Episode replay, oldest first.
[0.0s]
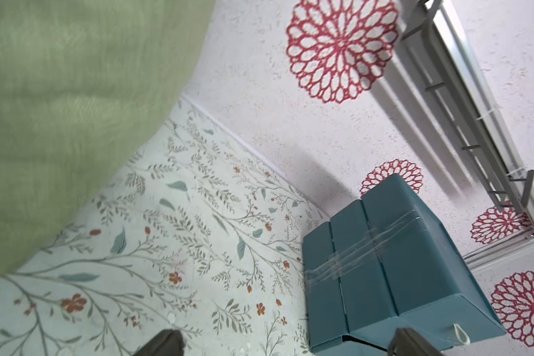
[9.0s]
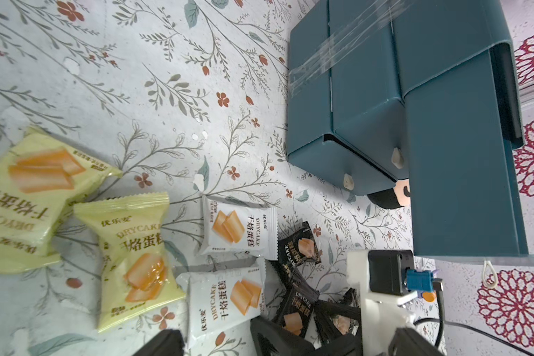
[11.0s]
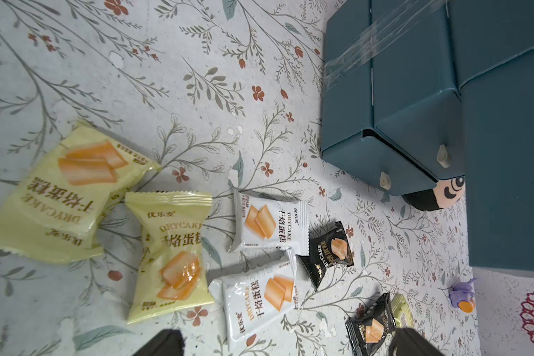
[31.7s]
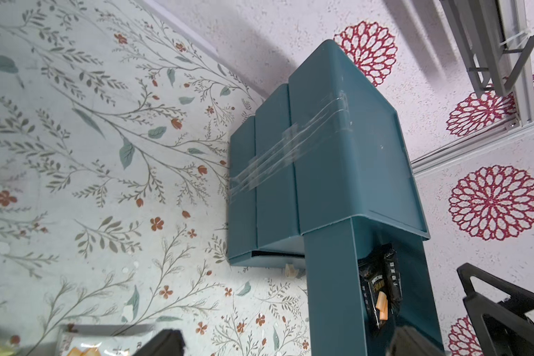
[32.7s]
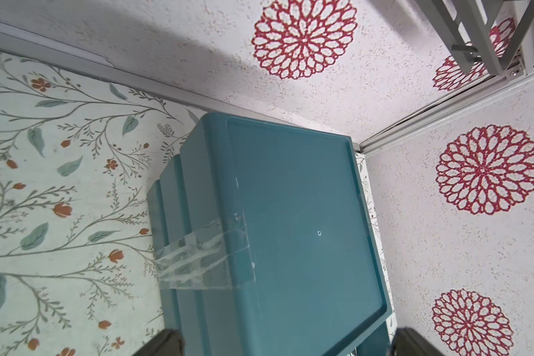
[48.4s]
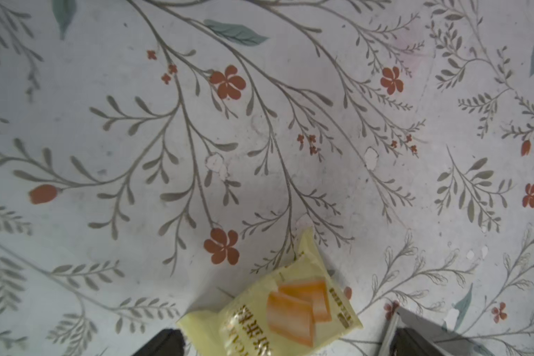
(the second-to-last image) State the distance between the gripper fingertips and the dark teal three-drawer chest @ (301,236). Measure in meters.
roughly 0.114 meters
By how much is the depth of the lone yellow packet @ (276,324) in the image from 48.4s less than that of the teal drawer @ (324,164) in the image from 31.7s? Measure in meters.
0.129 meters
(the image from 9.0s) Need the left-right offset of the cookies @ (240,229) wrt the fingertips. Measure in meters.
0.052 meters left
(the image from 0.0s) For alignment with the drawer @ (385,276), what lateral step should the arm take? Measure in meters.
0.126 meters right
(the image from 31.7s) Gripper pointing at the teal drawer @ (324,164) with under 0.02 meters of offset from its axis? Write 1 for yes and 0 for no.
0
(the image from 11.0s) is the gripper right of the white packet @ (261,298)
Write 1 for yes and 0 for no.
1
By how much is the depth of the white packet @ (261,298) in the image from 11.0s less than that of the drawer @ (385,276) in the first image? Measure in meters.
0.123 meters
